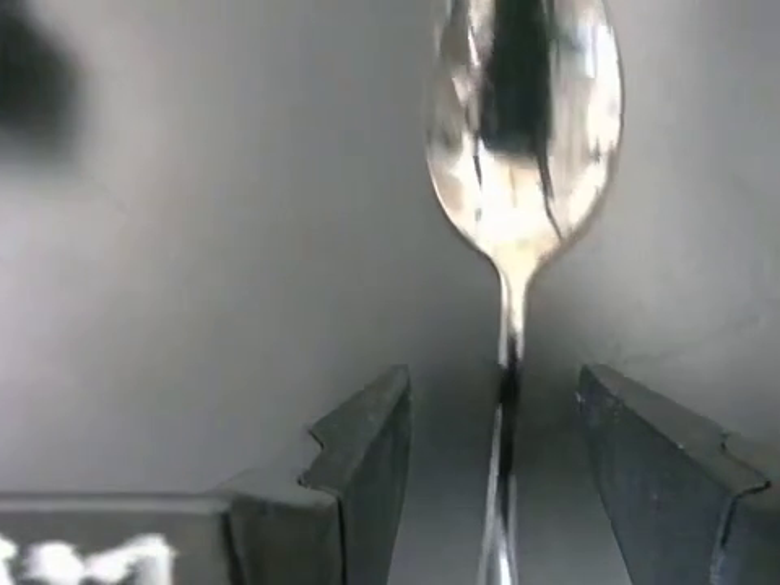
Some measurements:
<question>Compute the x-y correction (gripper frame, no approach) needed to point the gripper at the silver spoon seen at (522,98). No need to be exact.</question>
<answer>right: 1 centimeter / up: 6 centimeters</answer>
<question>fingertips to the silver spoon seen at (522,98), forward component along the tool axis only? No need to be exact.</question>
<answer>approximately 4 centimeters</answer>
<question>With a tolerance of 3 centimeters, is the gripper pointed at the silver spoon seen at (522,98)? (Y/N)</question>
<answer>N</answer>
